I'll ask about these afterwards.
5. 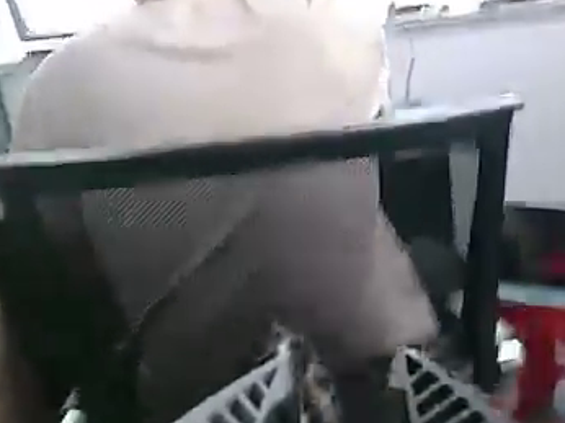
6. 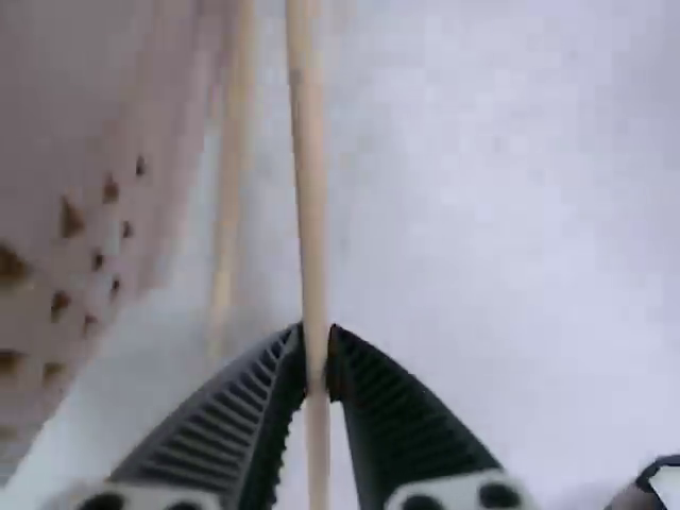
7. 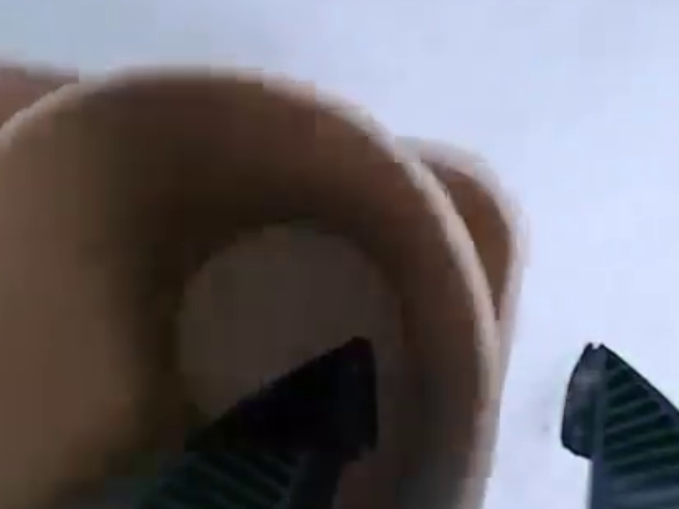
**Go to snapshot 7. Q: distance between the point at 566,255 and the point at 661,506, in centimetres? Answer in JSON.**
{"result_cm": 19.1}

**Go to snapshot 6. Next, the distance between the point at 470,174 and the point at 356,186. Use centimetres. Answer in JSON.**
{"result_cm": 3.4}

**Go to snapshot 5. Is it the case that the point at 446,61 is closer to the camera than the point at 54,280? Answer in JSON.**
{"result": false}

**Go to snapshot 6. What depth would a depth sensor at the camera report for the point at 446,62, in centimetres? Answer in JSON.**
{"result_cm": 12.9}

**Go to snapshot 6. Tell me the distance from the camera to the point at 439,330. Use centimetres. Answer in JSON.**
{"result_cm": 16.6}

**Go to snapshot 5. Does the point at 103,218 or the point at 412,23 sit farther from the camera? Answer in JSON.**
{"result": "point at 412,23"}

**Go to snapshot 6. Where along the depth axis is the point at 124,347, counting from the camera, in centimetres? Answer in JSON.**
{"result_cm": 16.4}

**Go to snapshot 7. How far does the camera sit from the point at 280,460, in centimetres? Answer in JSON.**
{"result_cm": 10.2}

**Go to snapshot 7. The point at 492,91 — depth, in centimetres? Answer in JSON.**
{"result_cm": 27.9}

